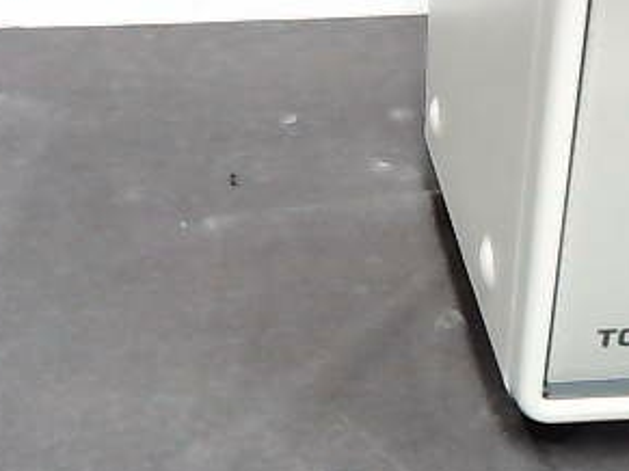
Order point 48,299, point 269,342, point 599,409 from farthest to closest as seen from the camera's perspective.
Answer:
point 48,299
point 269,342
point 599,409

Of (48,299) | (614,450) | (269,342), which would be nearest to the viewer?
(614,450)

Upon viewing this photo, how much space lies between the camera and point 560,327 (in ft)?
0.88

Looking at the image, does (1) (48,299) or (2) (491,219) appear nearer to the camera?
(2) (491,219)

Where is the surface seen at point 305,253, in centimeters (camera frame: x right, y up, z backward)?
(-0.4, -0.8, -42.2)

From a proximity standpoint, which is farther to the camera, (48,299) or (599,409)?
(48,299)

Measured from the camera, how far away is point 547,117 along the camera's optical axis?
0.24m

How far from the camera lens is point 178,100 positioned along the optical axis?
23.17 inches

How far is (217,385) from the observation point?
0.34 metres

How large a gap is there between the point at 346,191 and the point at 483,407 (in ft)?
0.57

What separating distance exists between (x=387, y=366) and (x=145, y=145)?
0.24 metres

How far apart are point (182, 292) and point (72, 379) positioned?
65 millimetres

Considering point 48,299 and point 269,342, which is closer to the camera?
point 269,342

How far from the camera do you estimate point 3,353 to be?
0.36 m

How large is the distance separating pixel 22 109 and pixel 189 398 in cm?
30.8

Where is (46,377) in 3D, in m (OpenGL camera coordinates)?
(-0.096, -0.051, -0.349)

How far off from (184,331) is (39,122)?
24.2cm

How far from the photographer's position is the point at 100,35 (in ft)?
2.32

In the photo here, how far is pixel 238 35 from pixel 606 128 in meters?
0.48

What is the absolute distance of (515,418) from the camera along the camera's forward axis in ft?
1.05

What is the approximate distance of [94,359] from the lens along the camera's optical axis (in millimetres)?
358

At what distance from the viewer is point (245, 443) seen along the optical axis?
313mm

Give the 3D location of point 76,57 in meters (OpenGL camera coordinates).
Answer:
(-0.157, 0.117, -0.665)
